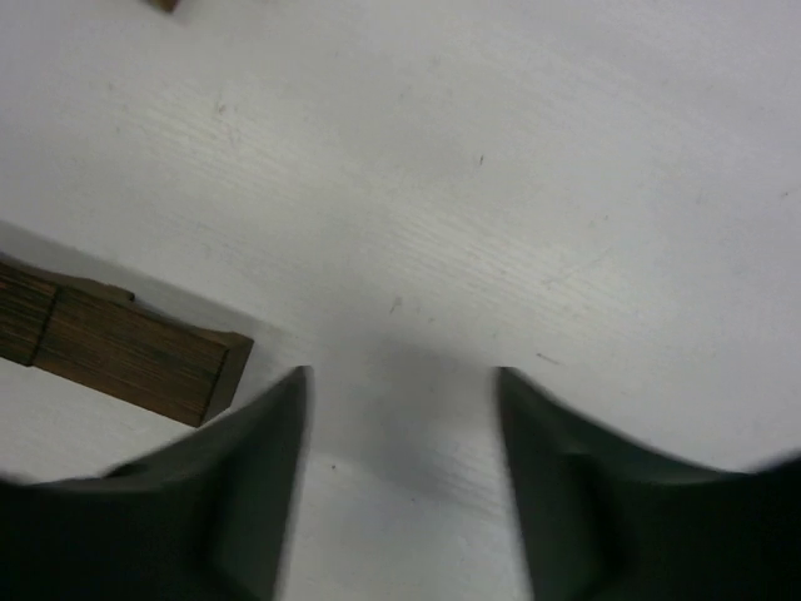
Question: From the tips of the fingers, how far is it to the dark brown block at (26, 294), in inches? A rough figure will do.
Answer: 5

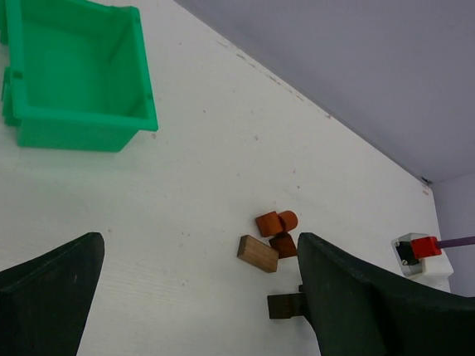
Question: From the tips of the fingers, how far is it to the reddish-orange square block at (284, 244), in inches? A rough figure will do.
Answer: 13

